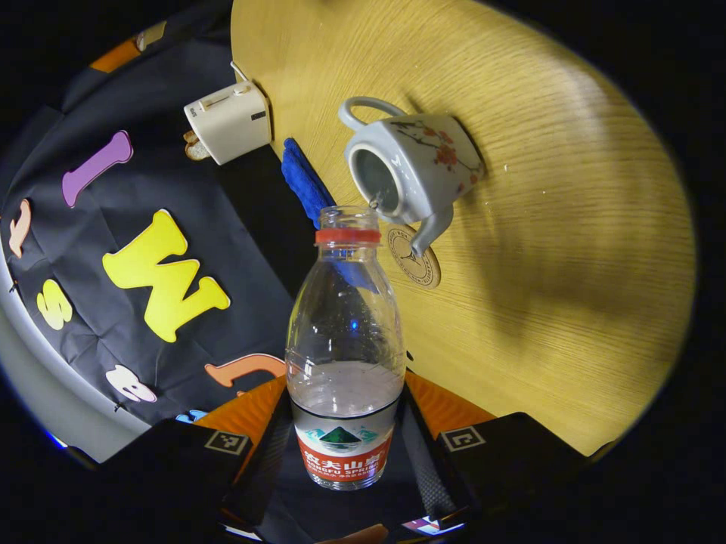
(1) As seen in the photo, which lies farther from the camera: the point at (309, 358) or the point at (168, 307)? Reply in plain English.
Solution: The point at (168, 307) is more distant.
(2) Tell me the distance from the camera to the point at (303, 231). Report lengths in mm. Reply in plain English.
Solution: Looks like 609 millimeters.
(3) What distance is the point at (402, 156) from the camera at, in mm? Reply in plain English.
Solution: 80 millimeters, roughly.
